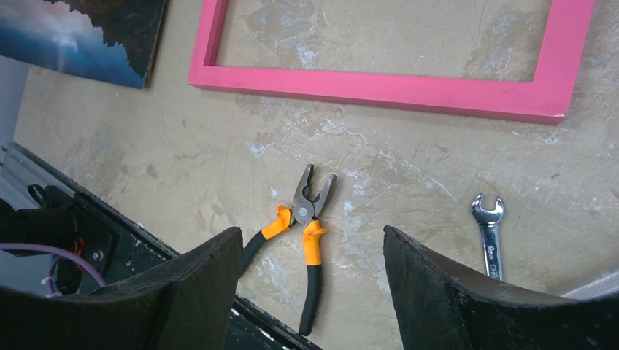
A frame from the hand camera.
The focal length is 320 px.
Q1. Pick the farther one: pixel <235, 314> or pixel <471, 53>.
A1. Pixel <235, 314>

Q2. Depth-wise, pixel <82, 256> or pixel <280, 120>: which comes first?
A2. Pixel <280, 120>

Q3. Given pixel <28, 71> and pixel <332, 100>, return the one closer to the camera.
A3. Pixel <332, 100>

